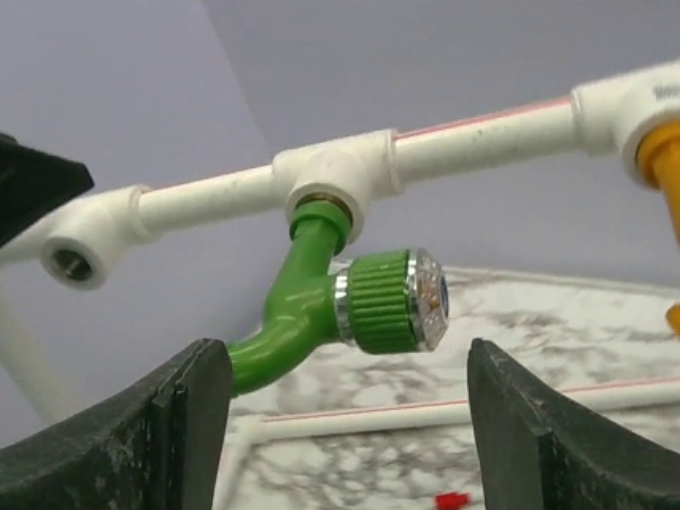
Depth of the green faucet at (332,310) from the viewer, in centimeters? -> 22.2
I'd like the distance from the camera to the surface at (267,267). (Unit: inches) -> 40.8
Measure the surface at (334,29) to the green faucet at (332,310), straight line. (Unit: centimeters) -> 66.0
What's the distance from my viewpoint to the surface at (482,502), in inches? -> 22.2
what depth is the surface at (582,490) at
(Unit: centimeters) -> 6.7
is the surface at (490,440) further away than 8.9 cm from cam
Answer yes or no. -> Yes
